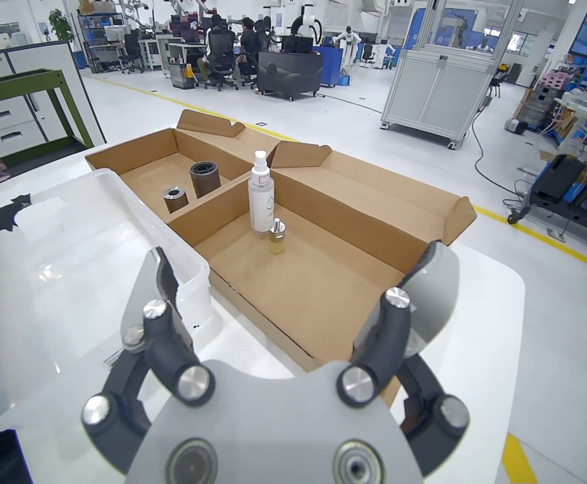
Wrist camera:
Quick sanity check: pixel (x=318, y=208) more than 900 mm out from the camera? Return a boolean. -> false
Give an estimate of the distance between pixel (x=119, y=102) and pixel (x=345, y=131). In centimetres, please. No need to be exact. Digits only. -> 337
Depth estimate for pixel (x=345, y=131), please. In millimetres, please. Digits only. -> 2715
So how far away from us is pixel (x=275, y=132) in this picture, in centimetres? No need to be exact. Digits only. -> 251
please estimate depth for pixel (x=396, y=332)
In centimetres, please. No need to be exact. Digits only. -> 7
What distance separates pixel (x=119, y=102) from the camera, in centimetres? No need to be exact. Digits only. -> 318
